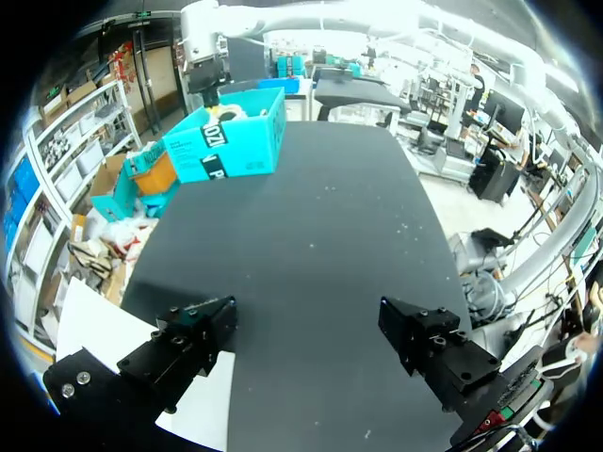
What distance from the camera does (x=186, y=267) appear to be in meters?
0.325

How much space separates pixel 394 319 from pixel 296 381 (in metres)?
0.216

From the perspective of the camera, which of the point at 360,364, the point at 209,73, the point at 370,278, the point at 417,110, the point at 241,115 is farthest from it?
the point at 417,110

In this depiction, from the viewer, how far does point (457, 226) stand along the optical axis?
1332 millimetres

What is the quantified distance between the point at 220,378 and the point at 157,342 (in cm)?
24.1

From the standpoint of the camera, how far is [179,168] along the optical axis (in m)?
0.444

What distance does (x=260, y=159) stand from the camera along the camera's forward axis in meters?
0.456

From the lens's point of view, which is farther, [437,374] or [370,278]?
[370,278]

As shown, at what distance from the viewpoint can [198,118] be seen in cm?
51.0

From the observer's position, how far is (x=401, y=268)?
32.1 cm

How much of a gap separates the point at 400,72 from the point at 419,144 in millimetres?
2505

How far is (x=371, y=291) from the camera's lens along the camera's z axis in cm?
29.8

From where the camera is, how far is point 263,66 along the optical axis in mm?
1205

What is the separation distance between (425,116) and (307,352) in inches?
136.27

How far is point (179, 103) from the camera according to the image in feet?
7.591

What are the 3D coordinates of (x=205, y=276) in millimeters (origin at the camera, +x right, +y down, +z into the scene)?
(-180, 79, 315)

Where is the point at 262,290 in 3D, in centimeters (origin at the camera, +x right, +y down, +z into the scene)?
(-7.2, 9.4, 30.3)

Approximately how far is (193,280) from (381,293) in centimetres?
32.3

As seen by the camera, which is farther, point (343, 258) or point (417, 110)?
point (417, 110)

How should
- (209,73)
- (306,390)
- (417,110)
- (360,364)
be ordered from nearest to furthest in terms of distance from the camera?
(306,390), (360,364), (209,73), (417,110)

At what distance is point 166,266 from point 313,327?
0.305 meters

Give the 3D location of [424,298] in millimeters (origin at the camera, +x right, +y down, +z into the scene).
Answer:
(199, 113, 284)

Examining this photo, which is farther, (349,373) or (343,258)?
(343,258)
